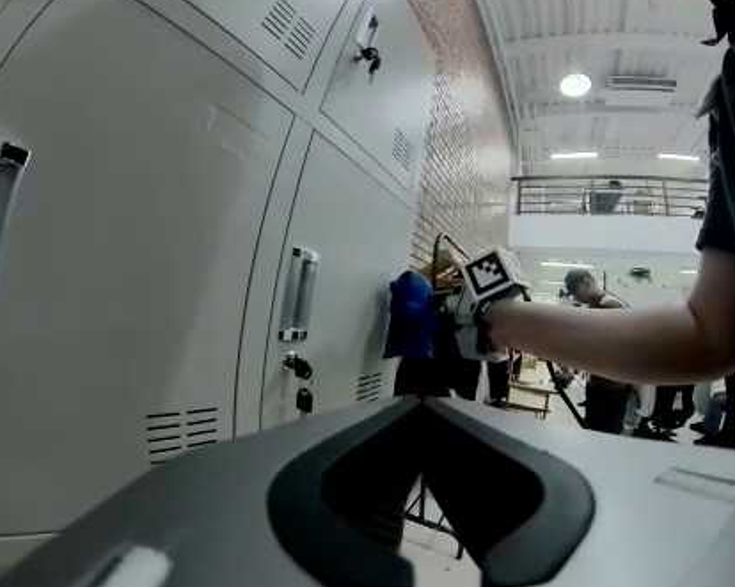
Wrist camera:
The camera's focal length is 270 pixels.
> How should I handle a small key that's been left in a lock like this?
Grip it by its head and turn it gently, without bending or forcing it.
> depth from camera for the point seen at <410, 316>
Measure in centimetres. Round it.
41 cm.
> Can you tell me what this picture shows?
It shows a busy indoor space seen past a dark gripper, with pale metal storage units on the left, a person's arm reaching in from the right, and other people in the background.
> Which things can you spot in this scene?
I can see grey lockers with keys, a brick wall, a cube with a black and white marker, a blue item, an outstretched arm, a railing, ceiling lights and a person in a cap.
